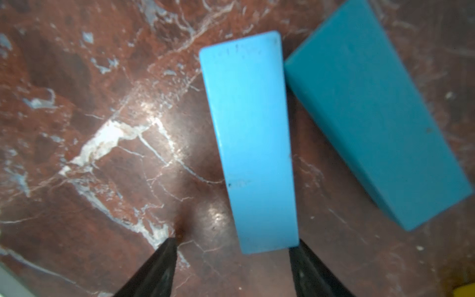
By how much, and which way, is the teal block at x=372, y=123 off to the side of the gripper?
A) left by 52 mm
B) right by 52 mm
B)
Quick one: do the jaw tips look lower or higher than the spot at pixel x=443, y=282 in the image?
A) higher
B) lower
A)
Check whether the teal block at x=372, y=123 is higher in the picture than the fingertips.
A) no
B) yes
B)
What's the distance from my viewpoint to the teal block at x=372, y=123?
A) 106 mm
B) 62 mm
B)
